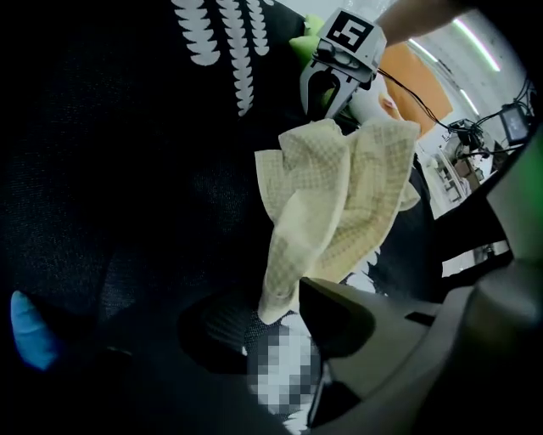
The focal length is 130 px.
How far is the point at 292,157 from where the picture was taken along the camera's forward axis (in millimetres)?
139

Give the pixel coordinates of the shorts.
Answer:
(339,196)

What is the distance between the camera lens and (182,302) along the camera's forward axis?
0.095 m

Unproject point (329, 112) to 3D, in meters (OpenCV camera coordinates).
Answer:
(0.097, -0.180, 0.174)

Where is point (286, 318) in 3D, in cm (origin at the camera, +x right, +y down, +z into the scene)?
(1.3, 10.1, 10.9)

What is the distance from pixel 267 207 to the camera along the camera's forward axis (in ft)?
0.484

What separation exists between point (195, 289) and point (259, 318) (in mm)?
70

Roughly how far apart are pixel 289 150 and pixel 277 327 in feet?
0.627

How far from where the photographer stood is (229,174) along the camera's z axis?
15.9cm

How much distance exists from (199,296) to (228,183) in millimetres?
132

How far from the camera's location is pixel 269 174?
6.04 inches

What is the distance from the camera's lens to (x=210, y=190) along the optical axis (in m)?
0.147

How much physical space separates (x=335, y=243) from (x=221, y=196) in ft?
0.449

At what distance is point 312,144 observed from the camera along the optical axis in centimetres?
12.5

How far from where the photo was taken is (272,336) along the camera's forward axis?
10.0cm

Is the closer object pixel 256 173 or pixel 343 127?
pixel 256 173
